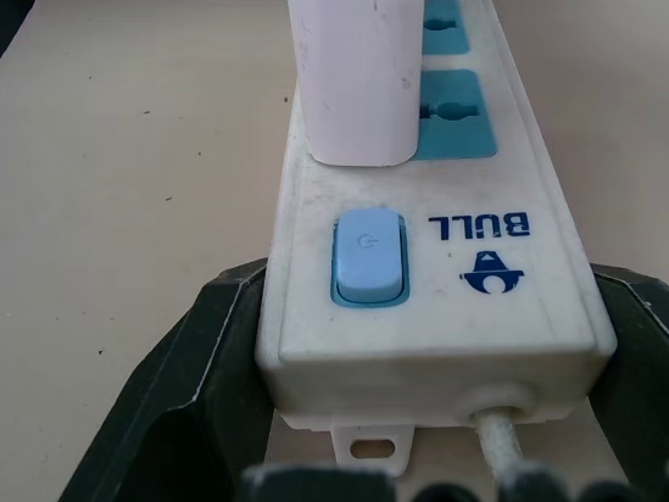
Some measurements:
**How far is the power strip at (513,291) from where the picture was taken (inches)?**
In camera coordinates, the power strip at (513,291) has a depth of 3.0 in.

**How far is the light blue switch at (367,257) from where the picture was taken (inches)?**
In camera coordinates, the light blue switch at (367,257) has a depth of 3.0 in.

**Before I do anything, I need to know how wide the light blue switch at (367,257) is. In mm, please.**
The width across the light blue switch at (367,257) works out to 12 mm.

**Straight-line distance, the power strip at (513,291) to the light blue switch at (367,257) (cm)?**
Measured point to point, the power strip at (513,291) and the light blue switch at (367,257) are 2.4 cm apart.

